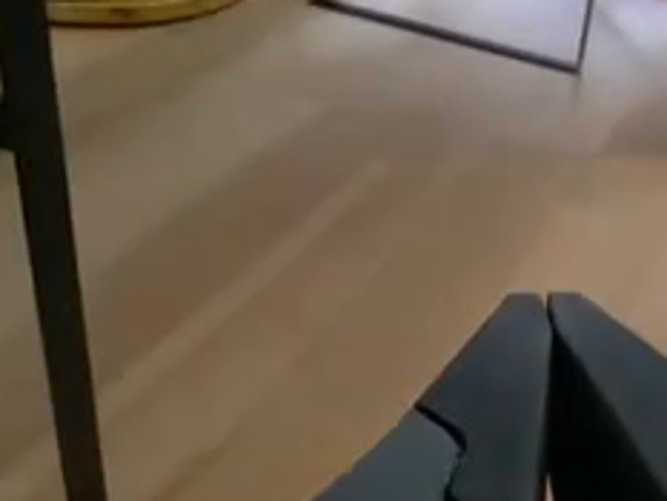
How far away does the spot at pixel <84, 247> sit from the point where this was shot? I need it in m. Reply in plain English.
The distance between the lens and the spot at pixel <84, 247> is 0.385 m.
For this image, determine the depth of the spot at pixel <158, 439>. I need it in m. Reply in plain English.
The spot at pixel <158, 439> lies at roughly 0.303 m from the camera.
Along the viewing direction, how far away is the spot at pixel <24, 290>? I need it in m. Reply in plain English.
The spot at pixel <24, 290> lies at roughly 0.363 m from the camera.
